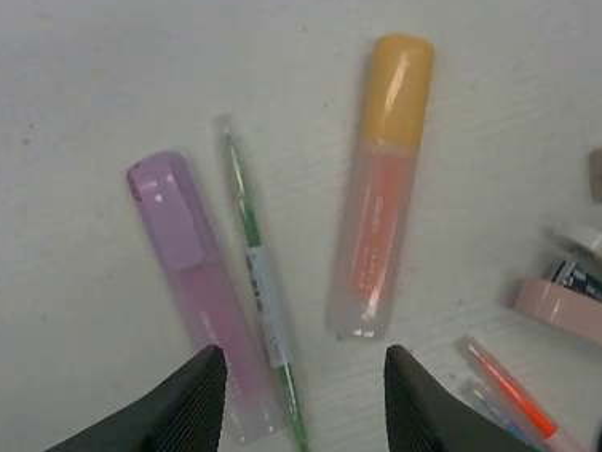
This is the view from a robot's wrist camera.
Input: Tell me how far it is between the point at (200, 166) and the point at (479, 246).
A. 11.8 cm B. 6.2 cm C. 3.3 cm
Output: A
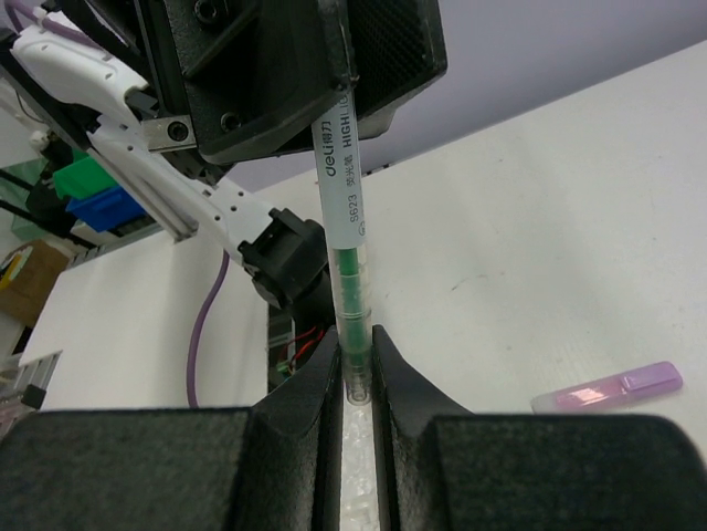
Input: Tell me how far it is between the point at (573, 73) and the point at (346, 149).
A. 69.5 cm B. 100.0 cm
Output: A
